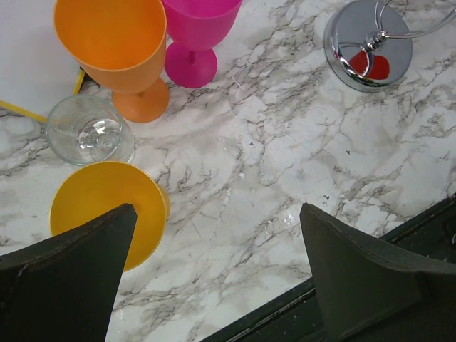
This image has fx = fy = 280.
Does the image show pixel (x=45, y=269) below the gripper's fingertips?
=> Yes.
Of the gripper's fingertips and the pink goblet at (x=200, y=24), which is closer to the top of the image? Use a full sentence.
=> The pink goblet at (x=200, y=24) is closer to the top edge than the gripper's fingertips.
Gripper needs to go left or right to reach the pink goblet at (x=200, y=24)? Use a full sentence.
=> Measured against the claw, the pink goblet at (x=200, y=24) lies left.
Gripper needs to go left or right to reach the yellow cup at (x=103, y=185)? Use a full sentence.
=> Measured against the claw, the yellow cup at (x=103, y=185) lies left.
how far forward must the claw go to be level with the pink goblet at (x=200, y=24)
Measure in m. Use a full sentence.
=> Projected onto the approach axis, the distance from the fingertips to the pink goblet at (x=200, y=24) comes to 0.173 m.
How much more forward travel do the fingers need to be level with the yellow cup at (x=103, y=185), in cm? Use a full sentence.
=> Measured along the approach axis, the fingertips are short of the yellow cup at (x=103, y=185) by 5.7 cm.
